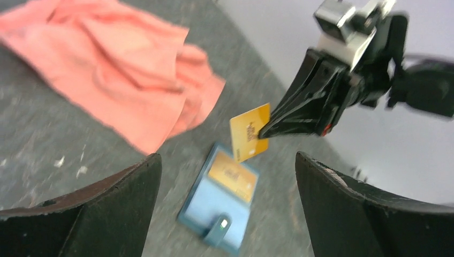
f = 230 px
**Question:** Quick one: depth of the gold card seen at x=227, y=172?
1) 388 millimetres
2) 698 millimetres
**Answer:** 1

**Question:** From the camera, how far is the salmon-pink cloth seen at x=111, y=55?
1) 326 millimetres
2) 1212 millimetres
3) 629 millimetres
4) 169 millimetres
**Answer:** 1

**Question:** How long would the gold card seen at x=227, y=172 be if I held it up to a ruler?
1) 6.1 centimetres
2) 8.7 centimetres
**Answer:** 2

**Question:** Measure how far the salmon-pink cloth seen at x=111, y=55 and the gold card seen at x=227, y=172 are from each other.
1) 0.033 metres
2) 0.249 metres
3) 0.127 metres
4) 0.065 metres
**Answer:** 2

